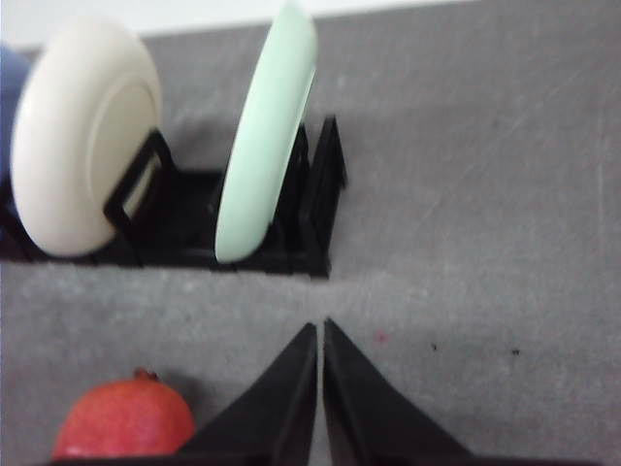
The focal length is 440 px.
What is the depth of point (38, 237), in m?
0.319
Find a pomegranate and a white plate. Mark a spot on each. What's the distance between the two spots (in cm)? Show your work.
Pomegranate: at (137, 416), depth: about 24.5 cm
White plate: at (89, 109), depth: about 30.9 cm
Difference in the image plane: about 19.8 cm
Depth difference = 30.9 - 24.5 = 6.4 cm
Distance = sqrt(difference in the image plane^2 + depth difference^2) = sqrt(19.8^2 + 6.4^2) = 20.8 cm
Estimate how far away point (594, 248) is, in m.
0.338
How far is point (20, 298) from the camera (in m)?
0.406
